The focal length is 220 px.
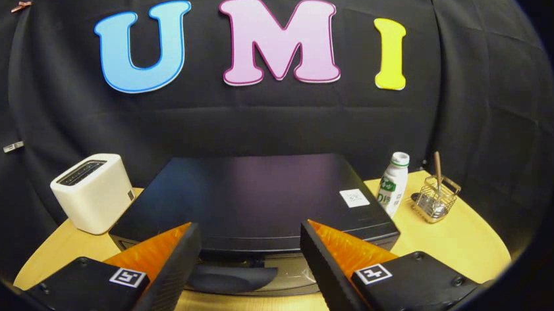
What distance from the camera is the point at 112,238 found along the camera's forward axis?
6.92 inches

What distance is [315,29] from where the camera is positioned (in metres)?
0.55

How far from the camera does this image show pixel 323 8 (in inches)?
20.62

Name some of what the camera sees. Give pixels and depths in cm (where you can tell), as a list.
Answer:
- wire basket [435,200]
- white toaster [93,192]: 32.7 cm
- toaster oven [253,196]: 26.9 cm
- small white label [354,198]: 25.9 cm
- white bottle [394,183]: 39.3 cm
- wooden counter [457,246]

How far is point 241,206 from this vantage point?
0.25 meters

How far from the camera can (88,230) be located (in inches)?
12.66

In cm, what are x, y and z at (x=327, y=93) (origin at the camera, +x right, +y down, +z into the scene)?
(16.3, -22.0, 64.7)

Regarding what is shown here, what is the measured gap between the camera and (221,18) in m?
0.48

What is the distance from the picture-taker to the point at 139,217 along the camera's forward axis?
0.21 metres

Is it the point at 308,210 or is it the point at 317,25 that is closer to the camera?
the point at 308,210

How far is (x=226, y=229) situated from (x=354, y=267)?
153 mm

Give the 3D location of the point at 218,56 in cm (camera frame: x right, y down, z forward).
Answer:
(-16.1, -31.9, 53.4)

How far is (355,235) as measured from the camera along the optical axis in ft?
0.64

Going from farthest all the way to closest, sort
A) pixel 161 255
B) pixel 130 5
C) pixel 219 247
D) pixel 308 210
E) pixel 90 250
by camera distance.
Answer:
pixel 130 5, pixel 90 250, pixel 308 210, pixel 219 247, pixel 161 255

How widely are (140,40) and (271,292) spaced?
759 millimetres

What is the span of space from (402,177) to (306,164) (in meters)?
0.21

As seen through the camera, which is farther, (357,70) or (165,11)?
(357,70)

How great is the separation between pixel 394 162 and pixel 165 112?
0.62 m
